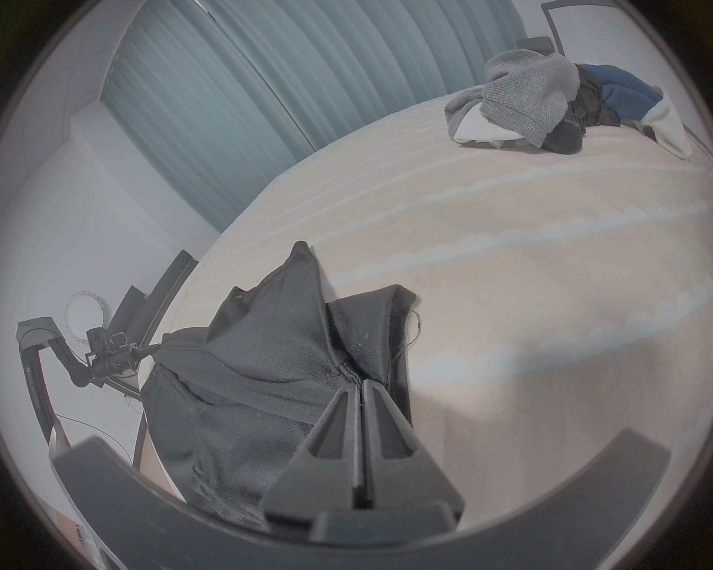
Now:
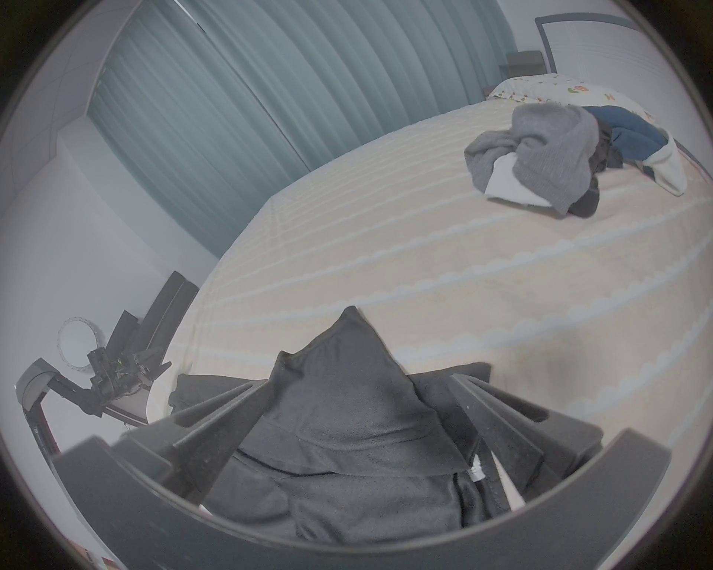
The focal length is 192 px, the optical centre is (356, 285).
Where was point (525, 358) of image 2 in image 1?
[473, 276]
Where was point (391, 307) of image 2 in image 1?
[338, 240]
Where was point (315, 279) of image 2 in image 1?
[286, 231]
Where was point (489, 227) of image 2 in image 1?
[454, 165]
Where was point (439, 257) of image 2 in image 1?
[395, 194]
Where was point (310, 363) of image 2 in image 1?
[258, 298]
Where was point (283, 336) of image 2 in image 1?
[248, 280]
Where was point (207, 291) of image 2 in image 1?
[204, 261]
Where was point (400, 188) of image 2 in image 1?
[382, 150]
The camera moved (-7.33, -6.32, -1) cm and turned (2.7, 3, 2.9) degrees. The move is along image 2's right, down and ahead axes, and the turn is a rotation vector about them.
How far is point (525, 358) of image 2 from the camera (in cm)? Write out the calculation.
Match in image 1: (473, 276)
Lens distortion: too large to triangulate
Depth by eye ~ 12.0 cm
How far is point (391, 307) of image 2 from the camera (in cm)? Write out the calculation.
Match in image 1: (338, 240)
Lens distortion: small
With the camera's turn undone = (338, 240) rotated by (-2.7, -3, -2.9) degrees = (326, 250)
Disparity in x = 326 - 391 = -65 px
Pixels from centre = 326 - 356 = -30 px
Depth = (focal length * move right - pixels from centre * move ahead) / disparity = (192 * (-7.33) - (-30) * (-1)) / (-65) = (-1407.36 - 30) / (-65) = -1437.36 / (-65) = 22.1 cm
